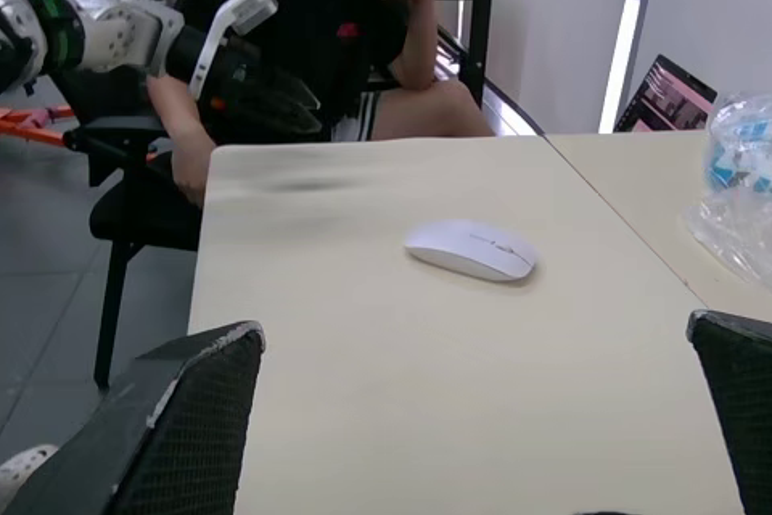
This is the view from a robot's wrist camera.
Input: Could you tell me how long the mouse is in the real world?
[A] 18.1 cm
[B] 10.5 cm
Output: [B]
